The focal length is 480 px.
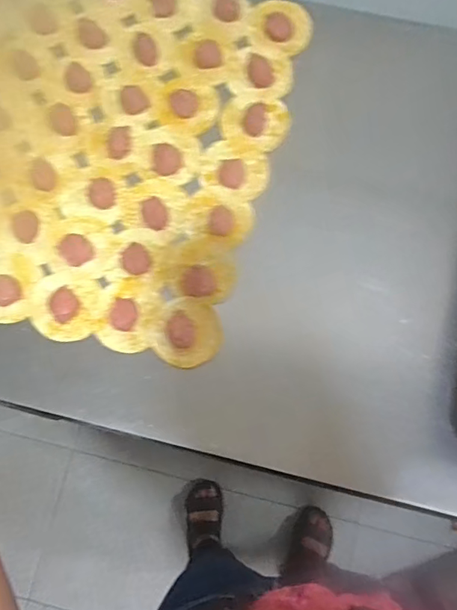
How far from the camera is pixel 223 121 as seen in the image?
0.634 meters

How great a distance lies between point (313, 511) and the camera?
47.35 inches

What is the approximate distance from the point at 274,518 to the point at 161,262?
2.944ft

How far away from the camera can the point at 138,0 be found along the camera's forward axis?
686 millimetres

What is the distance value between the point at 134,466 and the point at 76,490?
0.167m

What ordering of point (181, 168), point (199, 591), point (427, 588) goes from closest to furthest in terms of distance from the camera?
point (199, 591) → point (181, 168) → point (427, 588)

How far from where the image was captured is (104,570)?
1.121 metres

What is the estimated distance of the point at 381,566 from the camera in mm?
1147

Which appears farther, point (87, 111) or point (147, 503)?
point (147, 503)

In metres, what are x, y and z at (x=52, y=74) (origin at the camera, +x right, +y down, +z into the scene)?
(-0.224, -0.285, 0.635)

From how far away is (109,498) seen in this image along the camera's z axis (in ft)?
3.869

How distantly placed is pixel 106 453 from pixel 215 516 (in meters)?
0.329

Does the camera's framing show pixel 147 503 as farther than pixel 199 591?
Yes

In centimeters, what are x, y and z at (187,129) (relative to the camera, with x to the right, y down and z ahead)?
(-5.2, -21.1, 62.2)

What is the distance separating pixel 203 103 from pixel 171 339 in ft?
1.022

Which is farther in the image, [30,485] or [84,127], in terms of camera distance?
[30,485]

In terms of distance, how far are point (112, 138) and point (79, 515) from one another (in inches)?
37.82

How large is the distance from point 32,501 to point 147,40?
3.454 ft

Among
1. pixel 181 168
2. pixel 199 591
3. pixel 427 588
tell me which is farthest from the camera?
pixel 427 588

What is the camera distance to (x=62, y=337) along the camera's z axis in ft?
1.738

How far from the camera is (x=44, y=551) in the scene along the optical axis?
1.114 metres

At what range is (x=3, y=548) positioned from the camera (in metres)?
1.074

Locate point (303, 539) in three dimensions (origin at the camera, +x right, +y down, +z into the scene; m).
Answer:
(0.194, 0.602, 1.166)
